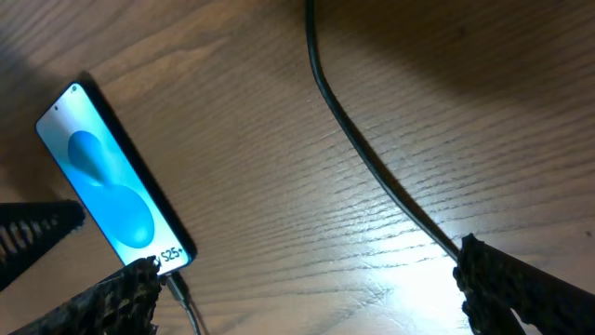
The axial distance from the jaws to the phone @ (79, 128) is 141 mm.
With respect to the gripper tips, the lateral displacement of the phone is 162 mm to the left.
In the eye-in-hand camera, the up/down gap between the gripper's aim and the phone is 4 mm up.
